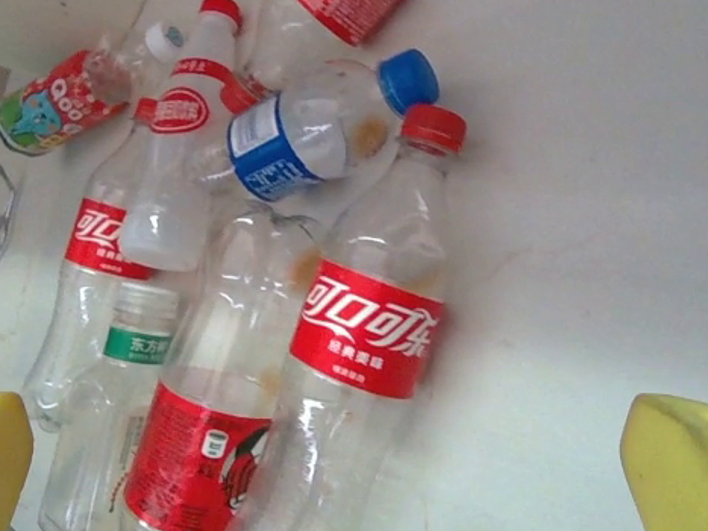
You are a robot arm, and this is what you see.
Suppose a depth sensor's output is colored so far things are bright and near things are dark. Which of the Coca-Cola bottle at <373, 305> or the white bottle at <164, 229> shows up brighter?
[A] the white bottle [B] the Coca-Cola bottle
[A] the white bottle
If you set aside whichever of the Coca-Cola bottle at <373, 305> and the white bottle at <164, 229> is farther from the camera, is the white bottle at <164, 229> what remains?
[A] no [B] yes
[A] no
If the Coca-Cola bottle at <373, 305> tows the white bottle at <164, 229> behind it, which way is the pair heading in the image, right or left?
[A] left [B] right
[B] right
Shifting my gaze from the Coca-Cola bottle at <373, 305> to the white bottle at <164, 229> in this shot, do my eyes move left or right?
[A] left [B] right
[A] left
